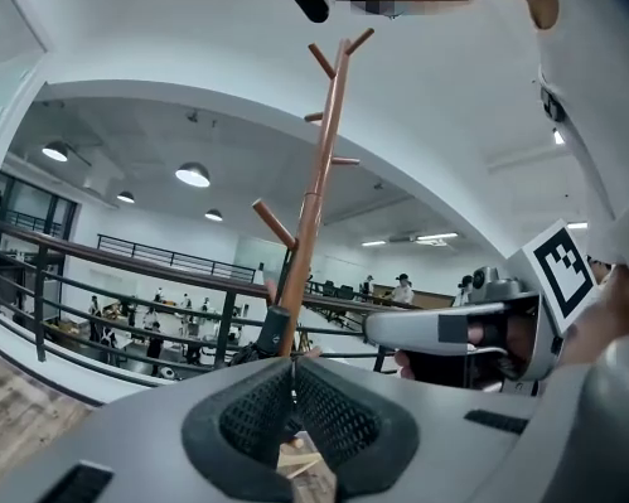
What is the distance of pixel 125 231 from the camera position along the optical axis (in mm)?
4131

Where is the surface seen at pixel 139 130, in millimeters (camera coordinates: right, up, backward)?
(-3225, 2408, -2428)

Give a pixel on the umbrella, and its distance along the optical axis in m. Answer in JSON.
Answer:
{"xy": [267, 329], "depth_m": 0.244}

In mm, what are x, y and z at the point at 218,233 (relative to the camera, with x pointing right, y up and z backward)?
(-2990, 590, -5525)

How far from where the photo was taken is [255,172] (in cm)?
401.2

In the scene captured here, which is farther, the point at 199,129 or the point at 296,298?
the point at 199,129

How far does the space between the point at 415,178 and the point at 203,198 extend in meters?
5.202

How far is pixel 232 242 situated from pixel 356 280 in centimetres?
429.5

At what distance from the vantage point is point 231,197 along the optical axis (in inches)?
200.78

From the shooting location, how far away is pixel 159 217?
4631 millimetres

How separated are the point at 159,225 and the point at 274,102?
18.336ft

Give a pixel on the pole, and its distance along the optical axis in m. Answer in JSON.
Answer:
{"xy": [319, 172], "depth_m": 0.305}

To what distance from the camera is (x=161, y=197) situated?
4.340 meters

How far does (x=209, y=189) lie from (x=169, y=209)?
1.379 metres

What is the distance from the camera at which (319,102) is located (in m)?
1.292

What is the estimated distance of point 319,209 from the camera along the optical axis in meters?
0.307

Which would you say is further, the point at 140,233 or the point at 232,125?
the point at 140,233

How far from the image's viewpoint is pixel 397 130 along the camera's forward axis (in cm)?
164.0
